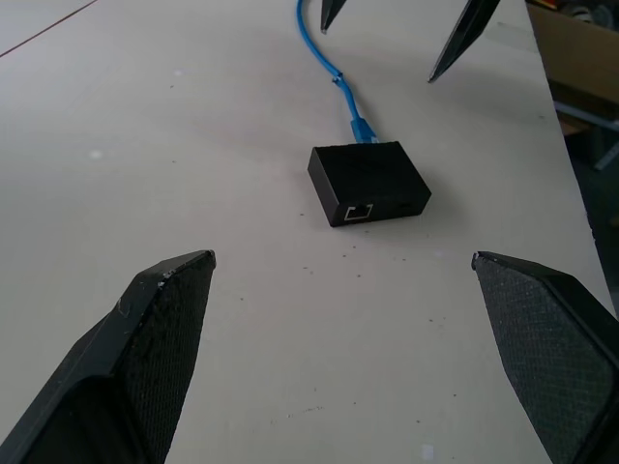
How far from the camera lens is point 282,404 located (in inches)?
5.78

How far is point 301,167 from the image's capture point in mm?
230

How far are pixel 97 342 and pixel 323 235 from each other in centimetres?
14.9

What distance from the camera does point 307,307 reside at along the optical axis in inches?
6.89

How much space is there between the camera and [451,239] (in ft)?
0.697

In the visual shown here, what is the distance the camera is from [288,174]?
0.225 m

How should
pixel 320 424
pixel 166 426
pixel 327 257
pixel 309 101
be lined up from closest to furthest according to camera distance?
pixel 166 426
pixel 320 424
pixel 327 257
pixel 309 101

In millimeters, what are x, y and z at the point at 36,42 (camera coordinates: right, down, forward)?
(-197, -138, 271)

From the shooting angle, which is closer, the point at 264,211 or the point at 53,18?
the point at 264,211

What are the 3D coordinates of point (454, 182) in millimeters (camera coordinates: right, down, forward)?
(92, -33, 240)

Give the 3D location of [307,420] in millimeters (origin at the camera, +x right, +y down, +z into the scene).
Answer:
(-1, 72, 146)

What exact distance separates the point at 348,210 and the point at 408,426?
104mm

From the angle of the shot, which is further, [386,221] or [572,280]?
[386,221]

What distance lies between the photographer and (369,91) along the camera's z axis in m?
0.285

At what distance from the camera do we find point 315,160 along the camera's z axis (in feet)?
0.711

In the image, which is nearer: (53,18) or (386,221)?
(386,221)

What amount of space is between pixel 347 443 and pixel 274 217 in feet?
0.368

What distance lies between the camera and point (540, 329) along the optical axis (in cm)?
7.2

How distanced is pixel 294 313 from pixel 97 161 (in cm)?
13.8

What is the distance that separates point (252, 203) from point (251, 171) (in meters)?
0.024

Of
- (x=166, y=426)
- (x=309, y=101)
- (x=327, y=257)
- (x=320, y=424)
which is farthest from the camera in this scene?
(x=309, y=101)

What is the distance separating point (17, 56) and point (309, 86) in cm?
20.2

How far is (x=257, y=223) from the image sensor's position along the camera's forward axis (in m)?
0.200
